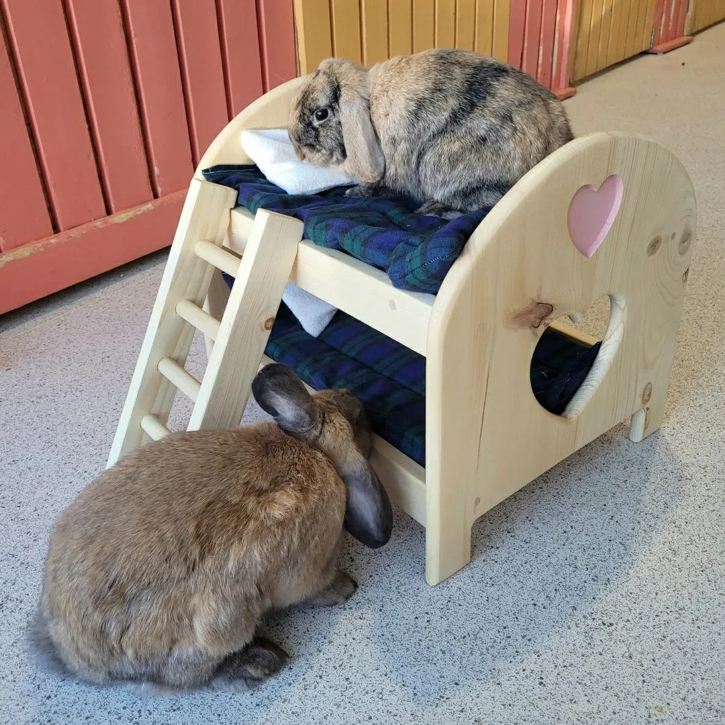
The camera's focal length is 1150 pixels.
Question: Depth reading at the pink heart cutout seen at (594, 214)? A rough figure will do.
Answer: 1029 millimetres.

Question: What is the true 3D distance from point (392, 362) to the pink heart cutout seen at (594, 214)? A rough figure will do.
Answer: 295 millimetres.

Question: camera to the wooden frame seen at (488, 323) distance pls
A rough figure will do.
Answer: 992 millimetres.

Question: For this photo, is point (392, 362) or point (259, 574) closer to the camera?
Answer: Point (259, 574).

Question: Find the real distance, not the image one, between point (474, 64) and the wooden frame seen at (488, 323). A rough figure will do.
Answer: 300 millimetres.

